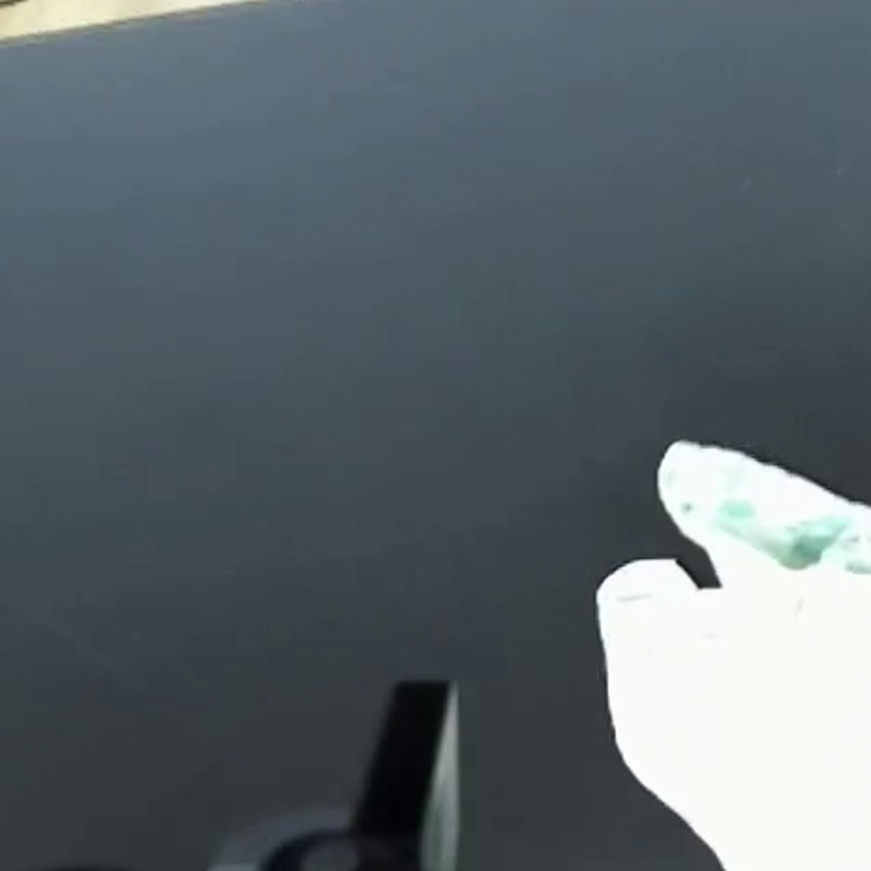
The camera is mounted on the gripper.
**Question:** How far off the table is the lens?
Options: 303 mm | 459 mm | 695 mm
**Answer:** 459 mm

